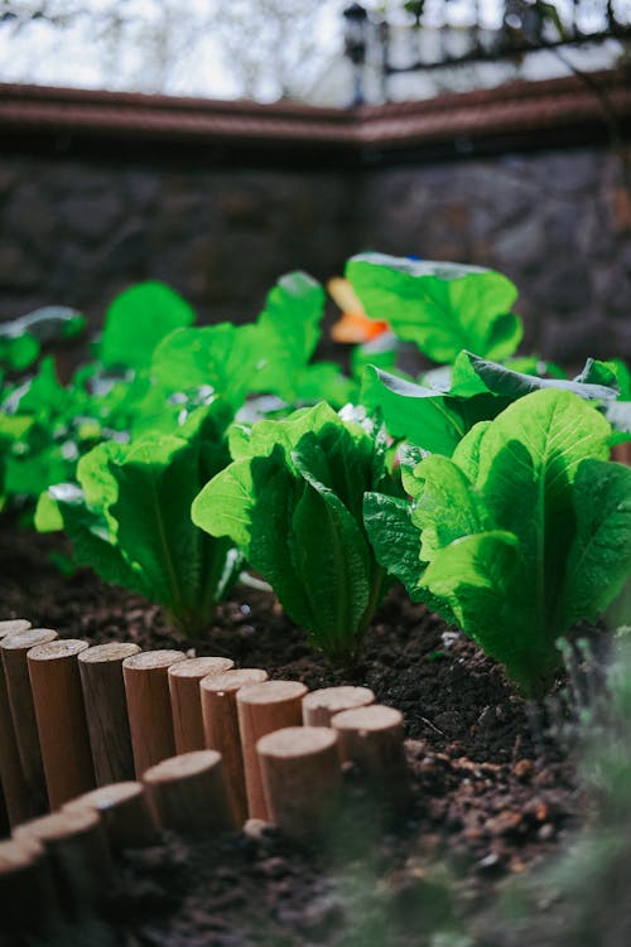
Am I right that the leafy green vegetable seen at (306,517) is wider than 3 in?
yes

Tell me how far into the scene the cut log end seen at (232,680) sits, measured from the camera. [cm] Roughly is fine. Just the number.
114

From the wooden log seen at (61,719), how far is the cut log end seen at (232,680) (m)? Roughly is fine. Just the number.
0.19

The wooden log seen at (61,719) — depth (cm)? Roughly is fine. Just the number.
125

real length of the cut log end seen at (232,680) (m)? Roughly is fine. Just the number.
0.05

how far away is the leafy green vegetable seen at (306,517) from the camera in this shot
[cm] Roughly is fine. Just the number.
127

